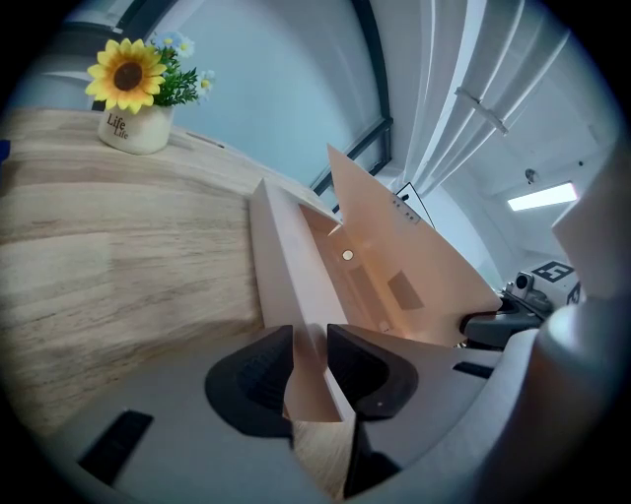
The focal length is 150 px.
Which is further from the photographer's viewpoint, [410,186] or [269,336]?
[410,186]

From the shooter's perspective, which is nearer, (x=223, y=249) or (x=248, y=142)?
(x=223, y=249)

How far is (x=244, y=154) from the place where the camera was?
0.45 m

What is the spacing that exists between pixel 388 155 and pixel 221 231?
241.4 cm

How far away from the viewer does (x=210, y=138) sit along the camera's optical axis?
0.33 metres

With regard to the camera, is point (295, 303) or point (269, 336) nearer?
point (269, 336)

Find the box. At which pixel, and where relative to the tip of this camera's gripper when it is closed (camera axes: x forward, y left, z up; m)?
(284, 236), offset (0.039, 0.038, 0.070)

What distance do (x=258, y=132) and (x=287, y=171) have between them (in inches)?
17.66

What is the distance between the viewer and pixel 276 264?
138 millimetres

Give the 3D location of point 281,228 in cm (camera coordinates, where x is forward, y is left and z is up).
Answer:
(15.3, 3.4, 2.5)

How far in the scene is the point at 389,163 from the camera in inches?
76.58

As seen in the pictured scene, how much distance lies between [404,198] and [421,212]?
45.7 centimetres

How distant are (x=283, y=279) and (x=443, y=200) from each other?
3741 millimetres

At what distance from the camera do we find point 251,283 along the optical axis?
0.506ft

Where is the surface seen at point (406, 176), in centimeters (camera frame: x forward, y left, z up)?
(221.4, -165.2, 136.1)

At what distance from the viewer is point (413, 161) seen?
175.7 centimetres

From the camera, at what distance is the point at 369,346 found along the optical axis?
6.5 centimetres

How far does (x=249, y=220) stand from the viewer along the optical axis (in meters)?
0.23
